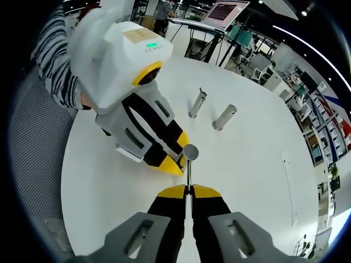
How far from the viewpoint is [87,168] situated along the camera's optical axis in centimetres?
13.3

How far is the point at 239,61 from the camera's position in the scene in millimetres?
2029

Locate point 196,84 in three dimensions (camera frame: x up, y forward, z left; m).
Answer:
(0.149, 0.323, -0.041)

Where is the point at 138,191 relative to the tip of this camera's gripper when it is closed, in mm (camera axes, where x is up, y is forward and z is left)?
(-22, 19, 69)

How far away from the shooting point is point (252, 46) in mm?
2493

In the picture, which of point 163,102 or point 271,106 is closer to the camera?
point 163,102

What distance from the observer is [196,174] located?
0.185m

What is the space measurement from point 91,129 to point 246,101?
18.11 inches

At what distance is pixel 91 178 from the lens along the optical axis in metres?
0.129

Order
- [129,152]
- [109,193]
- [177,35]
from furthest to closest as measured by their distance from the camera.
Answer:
[177,35]
[109,193]
[129,152]

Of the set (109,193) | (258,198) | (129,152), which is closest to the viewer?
(129,152)

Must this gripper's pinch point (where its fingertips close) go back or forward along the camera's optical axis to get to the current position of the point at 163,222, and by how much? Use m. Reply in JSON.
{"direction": "back", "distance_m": 0.077}

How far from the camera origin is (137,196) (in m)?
0.141

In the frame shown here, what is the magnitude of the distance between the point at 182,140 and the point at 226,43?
82.82 inches

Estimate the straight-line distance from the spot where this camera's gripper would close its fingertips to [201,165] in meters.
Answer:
0.076

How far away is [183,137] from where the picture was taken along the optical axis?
0.156 m

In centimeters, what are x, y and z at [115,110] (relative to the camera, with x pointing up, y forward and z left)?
(2.2, 9.7, 6.5)

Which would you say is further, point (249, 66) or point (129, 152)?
point (249, 66)

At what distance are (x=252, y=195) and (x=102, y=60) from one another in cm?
29.9

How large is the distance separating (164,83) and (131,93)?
199mm

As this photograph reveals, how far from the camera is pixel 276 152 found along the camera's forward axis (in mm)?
282

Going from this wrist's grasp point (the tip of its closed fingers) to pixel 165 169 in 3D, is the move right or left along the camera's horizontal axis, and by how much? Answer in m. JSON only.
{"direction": "left", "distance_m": 0.025}

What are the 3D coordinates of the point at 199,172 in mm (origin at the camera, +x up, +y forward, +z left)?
(-65, 187, -28)

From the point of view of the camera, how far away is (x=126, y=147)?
0.347ft

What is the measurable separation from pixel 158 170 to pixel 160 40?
16.5cm

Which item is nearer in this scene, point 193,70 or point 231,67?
point 193,70

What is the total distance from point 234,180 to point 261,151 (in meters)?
0.140
